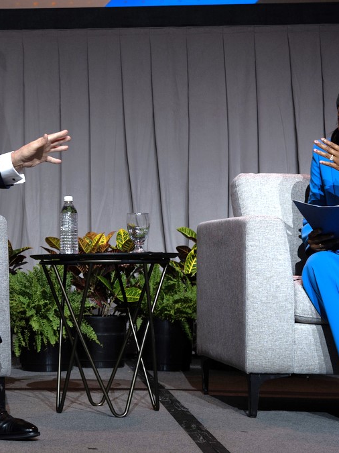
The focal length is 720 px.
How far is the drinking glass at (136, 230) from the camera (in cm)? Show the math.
Opposite edges: (138, 212), (138, 252)
True size ≈ 14.3 cm
Size in the image = 252 - 212 = 40 px
Distance = focal length * true size / size in the image = 720 * 14.3 / 40 = 257.4 cm
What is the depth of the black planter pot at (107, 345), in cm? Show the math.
Opposite edges: (106, 315), (106, 368)
True size ≈ 27.2 cm
Size in the image = 368 - 315 = 53 px
Distance = focal length * true size / size in the image = 720 * 27.2 / 53 = 369.5 cm
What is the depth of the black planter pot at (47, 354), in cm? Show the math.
Opposite edges: (19, 360), (69, 355)
True size ≈ 26.1 cm
Size in the image = sqrt((69 - 19)^2 + (360 - 355)^2) = 50 px
Distance = focal length * true size / size in the image = 720 * 26.1 / 50 = 375.8 cm
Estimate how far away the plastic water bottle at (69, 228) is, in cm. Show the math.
Opposite edges: (67, 195), (69, 254)
True size ≈ 21.1 cm
Size in the image = sqrt((69 - 67)^2 + (254 - 195)^2) = 59 px
Distance = focal length * true size / size in the image = 720 * 21.1 / 59 = 257.5 cm
